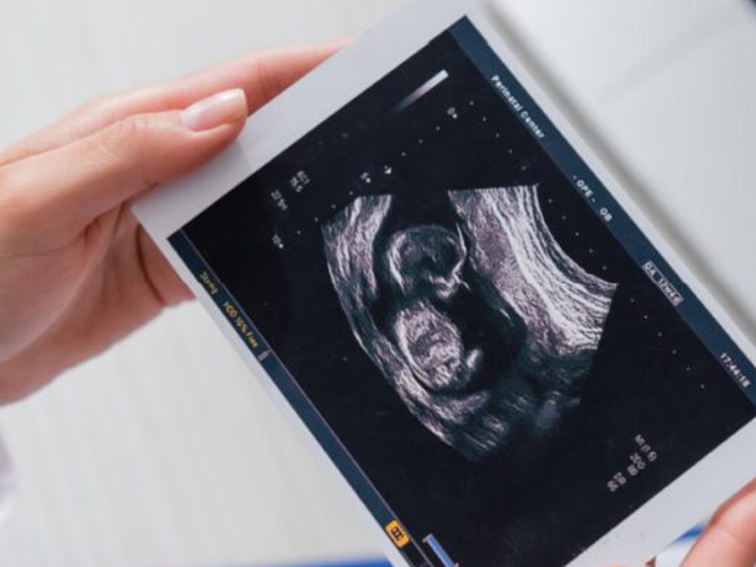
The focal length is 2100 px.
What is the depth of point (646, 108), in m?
0.812
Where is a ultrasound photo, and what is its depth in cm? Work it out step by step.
Position in the image: (464, 330)
Edges: (313, 130), (612, 527)
Apparent size = √((612 − 313)² + (527 − 130)²) = 497 px
Physical size ≈ 15.0 cm
Distance from the camera = focal length × physical size / apparent size = 2100 × 15.0 / 497 = 63.4 cm
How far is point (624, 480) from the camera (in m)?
0.618
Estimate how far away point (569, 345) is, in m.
0.626
